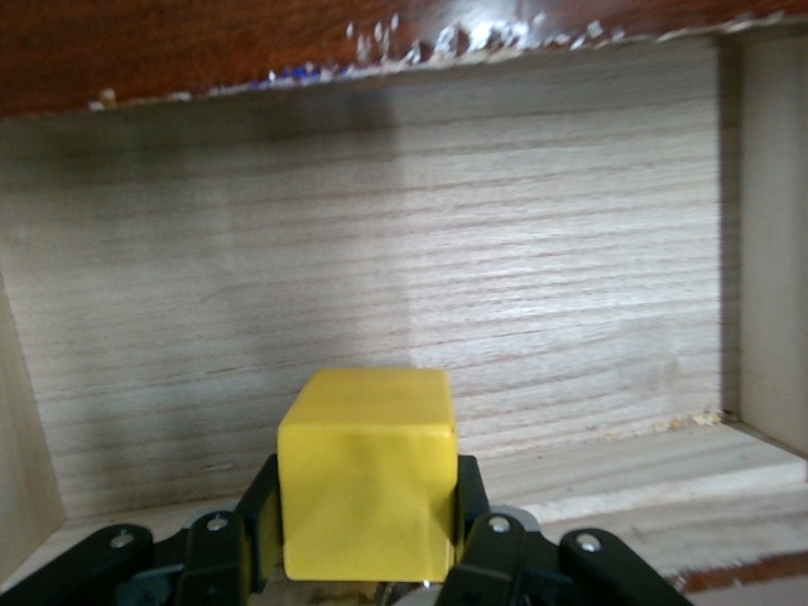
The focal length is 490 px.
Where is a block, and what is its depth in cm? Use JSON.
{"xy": [369, 469], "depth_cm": 13.6}
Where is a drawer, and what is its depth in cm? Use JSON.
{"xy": [379, 253], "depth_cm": 19.6}
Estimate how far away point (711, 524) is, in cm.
17.1
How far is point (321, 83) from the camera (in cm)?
10.8
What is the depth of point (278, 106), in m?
0.18
